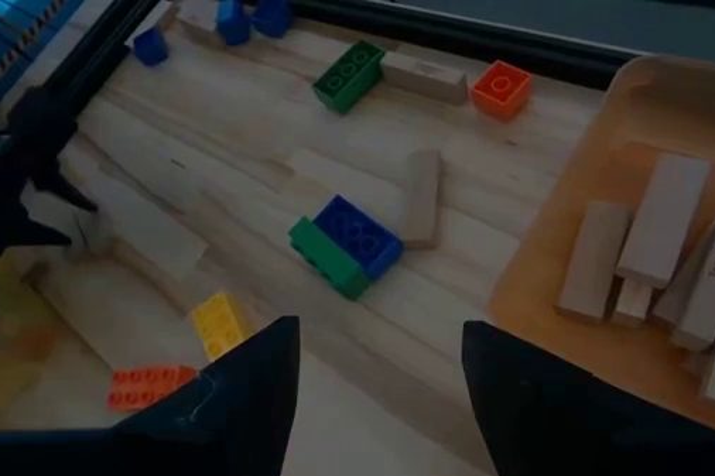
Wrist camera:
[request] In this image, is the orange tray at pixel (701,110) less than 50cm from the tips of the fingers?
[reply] Yes
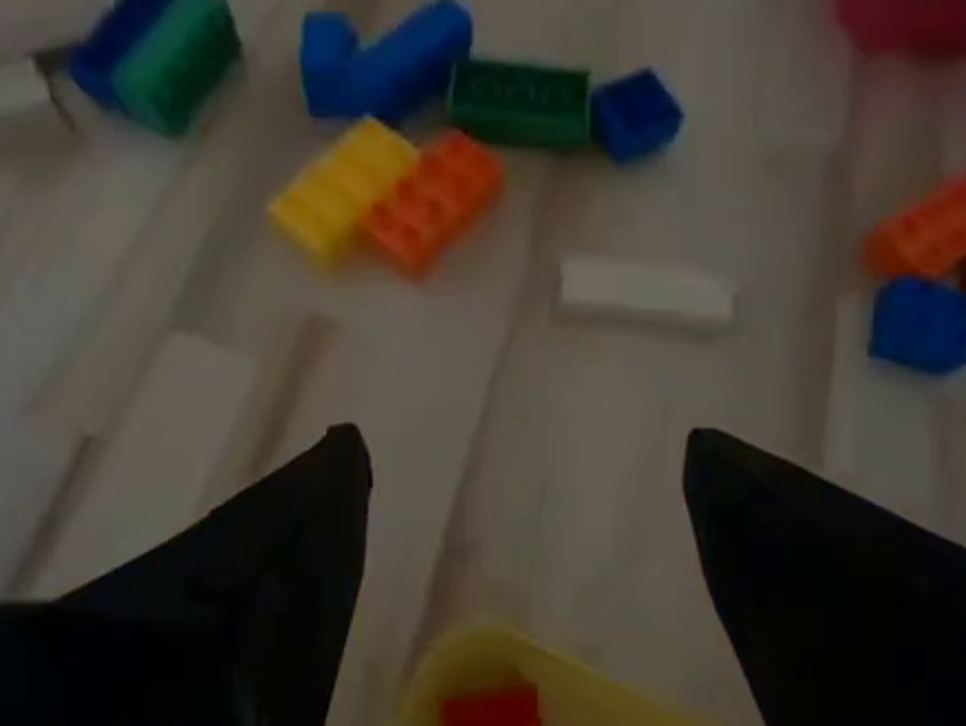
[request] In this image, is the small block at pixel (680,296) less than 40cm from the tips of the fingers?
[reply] Yes
